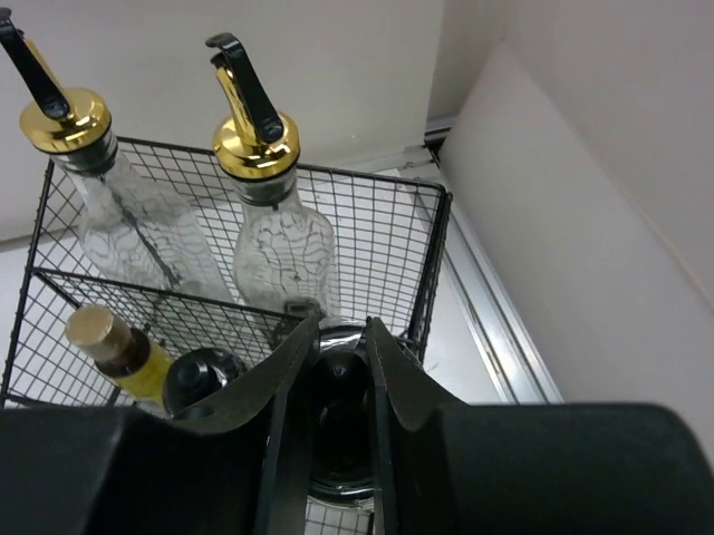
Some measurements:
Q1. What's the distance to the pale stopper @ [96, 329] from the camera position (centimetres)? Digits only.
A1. 26.1

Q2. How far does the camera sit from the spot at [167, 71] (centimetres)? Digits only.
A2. 43.3

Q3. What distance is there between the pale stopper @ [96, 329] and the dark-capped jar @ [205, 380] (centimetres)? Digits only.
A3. 7.2

